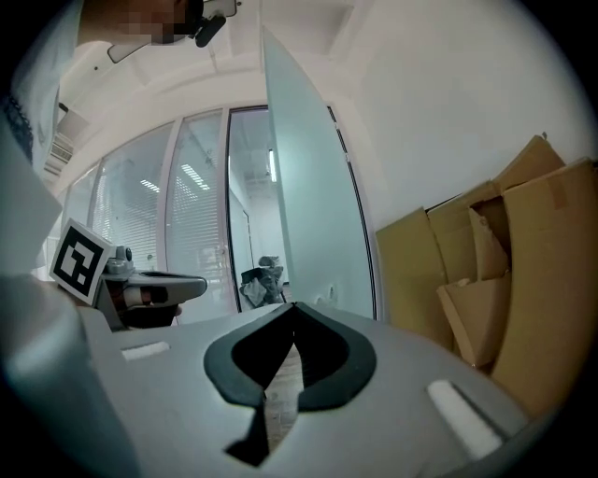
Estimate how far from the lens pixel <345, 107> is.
It's 92.0 cm away.
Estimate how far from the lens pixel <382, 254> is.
It's 66.3 cm away.
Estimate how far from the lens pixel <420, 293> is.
It's 44.9 cm away.
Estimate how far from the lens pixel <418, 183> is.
It's 59.5 cm away.
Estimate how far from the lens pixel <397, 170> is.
It's 71.6 cm away.
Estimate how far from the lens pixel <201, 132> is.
It's 74.3 cm away.
